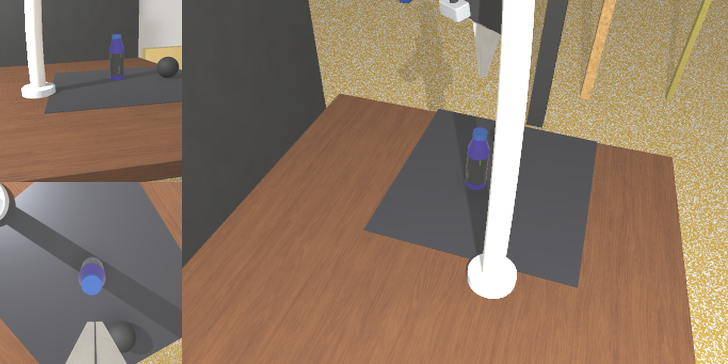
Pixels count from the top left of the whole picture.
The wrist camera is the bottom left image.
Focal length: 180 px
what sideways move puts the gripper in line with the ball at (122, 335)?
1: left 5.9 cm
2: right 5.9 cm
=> 2
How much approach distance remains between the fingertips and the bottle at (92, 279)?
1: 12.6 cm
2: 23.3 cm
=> 1
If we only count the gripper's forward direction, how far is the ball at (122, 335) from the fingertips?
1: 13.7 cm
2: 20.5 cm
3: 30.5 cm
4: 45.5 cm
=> 2
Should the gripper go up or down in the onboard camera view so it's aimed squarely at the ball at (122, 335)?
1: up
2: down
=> 2
